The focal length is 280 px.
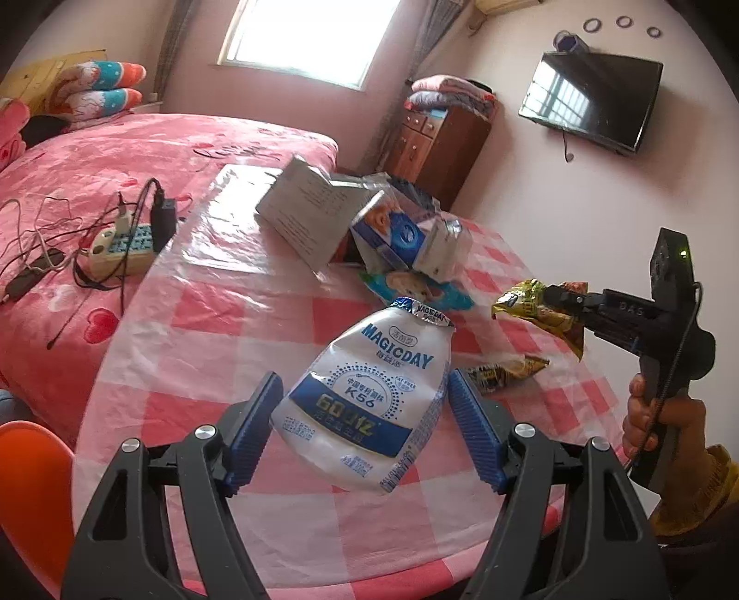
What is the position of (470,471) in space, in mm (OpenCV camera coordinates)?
(74, 119, 164)

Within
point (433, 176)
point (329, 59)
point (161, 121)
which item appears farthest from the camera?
point (329, 59)

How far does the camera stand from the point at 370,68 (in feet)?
6.09

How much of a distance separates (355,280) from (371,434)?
0.21 meters

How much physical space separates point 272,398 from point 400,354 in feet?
0.18

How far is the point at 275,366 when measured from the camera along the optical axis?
0.18m

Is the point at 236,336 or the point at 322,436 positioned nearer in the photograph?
the point at 322,436

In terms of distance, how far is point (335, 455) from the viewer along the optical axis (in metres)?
0.08

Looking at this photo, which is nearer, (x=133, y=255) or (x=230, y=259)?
(x=230, y=259)

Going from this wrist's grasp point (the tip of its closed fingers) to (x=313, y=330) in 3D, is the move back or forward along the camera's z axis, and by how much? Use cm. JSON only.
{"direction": "forward", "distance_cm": 8.8}

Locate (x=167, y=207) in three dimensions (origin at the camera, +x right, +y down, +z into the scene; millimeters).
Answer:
(-252, -121, 283)

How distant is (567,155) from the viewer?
825 millimetres

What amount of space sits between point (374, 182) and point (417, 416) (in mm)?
320

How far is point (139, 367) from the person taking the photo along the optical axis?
5.41 inches

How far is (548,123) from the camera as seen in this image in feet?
2.75

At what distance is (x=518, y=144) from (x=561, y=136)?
11.94 inches

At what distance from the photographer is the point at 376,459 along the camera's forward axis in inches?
3.28

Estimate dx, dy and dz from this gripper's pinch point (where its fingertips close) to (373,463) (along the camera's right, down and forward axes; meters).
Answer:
(0.003, 0.018, -0.048)

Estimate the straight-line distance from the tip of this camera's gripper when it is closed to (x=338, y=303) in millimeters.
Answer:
129

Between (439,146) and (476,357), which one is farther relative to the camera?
(439,146)

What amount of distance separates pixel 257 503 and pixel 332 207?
24.8 centimetres

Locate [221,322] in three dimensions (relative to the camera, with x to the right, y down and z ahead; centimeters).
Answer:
(-10.7, 1.5, 19.2)

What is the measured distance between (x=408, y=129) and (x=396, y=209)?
2.02 metres

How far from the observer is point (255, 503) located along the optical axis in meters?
0.11

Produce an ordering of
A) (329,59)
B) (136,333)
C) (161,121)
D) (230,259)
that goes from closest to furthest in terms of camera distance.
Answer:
(136,333) < (230,259) < (161,121) < (329,59)

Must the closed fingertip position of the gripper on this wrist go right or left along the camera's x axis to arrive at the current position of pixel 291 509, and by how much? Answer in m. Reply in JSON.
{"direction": "left", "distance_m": 0.039}

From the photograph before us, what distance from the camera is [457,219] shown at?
594 mm
